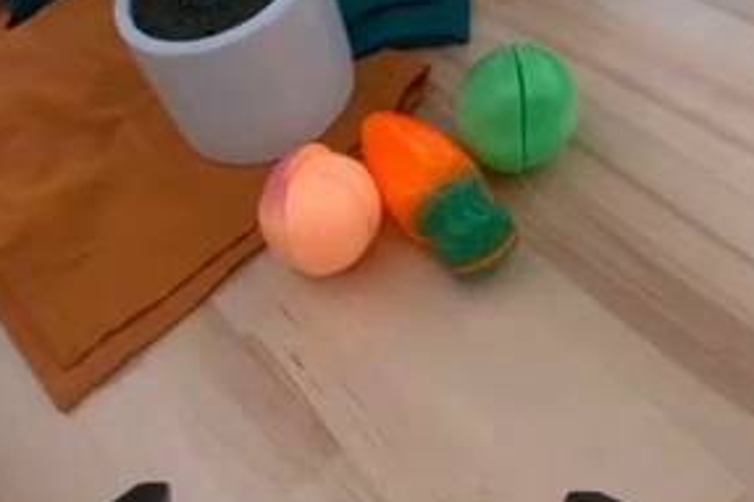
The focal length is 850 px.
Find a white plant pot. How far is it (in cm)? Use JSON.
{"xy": [250, 82], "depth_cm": 36.8}
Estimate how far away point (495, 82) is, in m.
0.335
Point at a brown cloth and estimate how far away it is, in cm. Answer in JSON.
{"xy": [93, 219], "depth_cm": 42.0}
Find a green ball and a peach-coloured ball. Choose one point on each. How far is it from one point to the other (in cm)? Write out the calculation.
Green ball: at (521, 106), depth ≈ 33.2 cm
Peach-coloured ball: at (321, 203), depth ≈ 33.6 cm
Difference across the image ≈ 8.7 cm
Depth difference = 33.6 − 33.2 = 0.4 cm
Distance = √(difference across the image² + depth difference²) = √(8.7² + 0.4²) = 8.7 cm
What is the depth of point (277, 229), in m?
0.343
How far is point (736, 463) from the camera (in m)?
0.283
